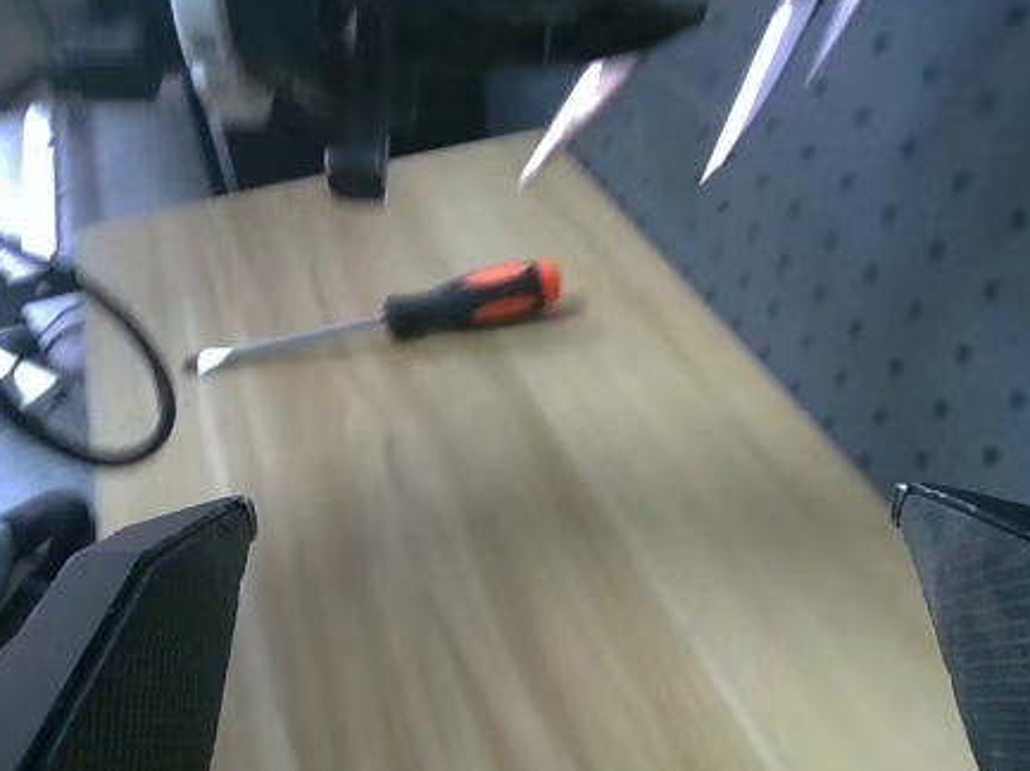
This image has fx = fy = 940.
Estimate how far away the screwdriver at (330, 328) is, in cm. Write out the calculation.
Physical size ~ 18.8 cm
Opposite edges: (189, 357), (560, 283)
Size in the image = sqrt((560 - 189)**2 + (357 - 283)**2) = 378 px
Distance from the camera = focal length * physical size / size in the image = 940 * 18.8 / 378 = 46.8 cm
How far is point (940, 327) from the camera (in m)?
0.32
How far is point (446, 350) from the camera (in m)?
0.46
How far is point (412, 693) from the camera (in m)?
0.32
